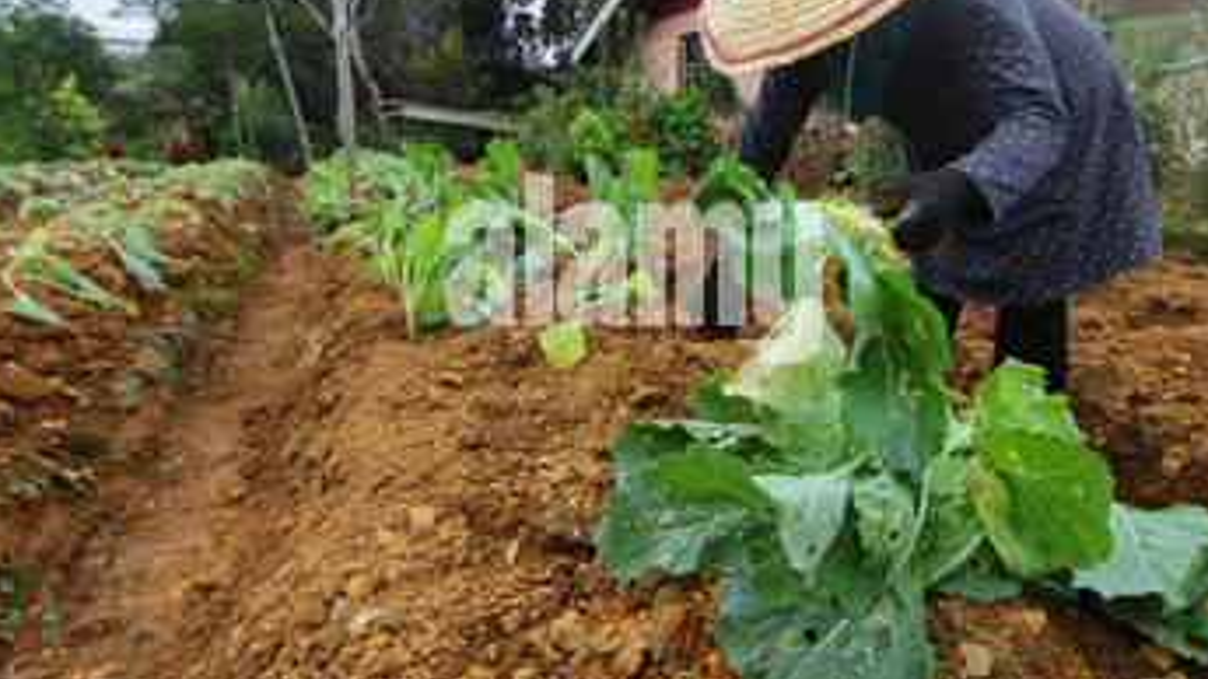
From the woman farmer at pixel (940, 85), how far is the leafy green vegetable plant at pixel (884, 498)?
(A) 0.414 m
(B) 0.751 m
(B)
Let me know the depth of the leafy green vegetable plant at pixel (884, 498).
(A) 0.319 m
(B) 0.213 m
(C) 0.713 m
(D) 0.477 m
(C)
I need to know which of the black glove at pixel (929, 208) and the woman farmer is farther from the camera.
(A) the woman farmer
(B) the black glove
(A)
